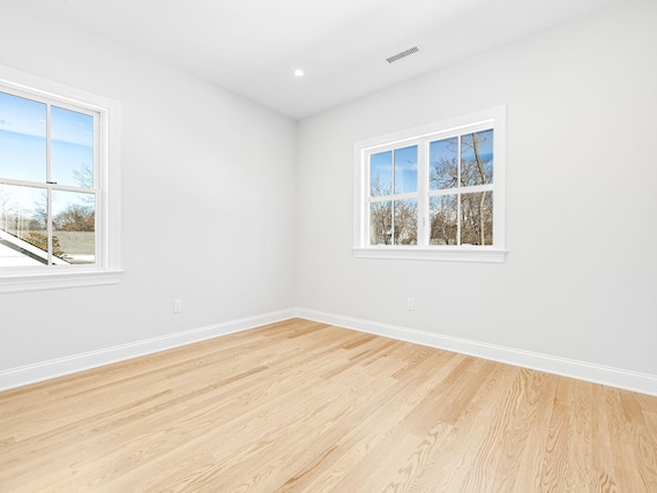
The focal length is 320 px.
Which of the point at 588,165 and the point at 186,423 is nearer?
the point at 186,423

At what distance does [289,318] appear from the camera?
14.7 feet

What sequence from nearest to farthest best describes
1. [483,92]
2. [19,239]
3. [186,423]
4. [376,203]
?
1. [186,423]
2. [19,239]
3. [483,92]
4. [376,203]

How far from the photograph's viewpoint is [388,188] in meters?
3.91

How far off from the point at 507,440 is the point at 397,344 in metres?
1.64

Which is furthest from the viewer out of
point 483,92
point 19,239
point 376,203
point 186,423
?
point 376,203

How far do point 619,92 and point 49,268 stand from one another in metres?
4.58

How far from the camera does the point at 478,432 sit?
6.02ft

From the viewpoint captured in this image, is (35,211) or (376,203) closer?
(35,211)

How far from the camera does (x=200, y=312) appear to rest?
343 centimetres

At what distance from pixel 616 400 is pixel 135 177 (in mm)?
4169

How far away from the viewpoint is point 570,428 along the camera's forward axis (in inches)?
74.9

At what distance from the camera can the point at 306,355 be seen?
3026mm

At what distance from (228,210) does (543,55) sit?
11.0ft

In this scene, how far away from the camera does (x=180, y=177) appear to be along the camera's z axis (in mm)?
3258

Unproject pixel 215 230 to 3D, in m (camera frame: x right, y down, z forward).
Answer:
(-1.30, -0.18, 3.60)

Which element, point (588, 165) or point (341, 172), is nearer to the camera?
point (588, 165)

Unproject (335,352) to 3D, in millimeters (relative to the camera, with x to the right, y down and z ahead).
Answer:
(60, 1032, 3110)

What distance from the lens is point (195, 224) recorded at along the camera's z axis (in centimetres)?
340

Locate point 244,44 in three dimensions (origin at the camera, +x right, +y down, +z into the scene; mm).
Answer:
(-773, -1837, 2884)

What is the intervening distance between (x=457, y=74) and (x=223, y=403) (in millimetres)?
3524

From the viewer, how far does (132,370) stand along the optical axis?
2.58 meters

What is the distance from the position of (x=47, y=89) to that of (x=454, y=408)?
3764mm
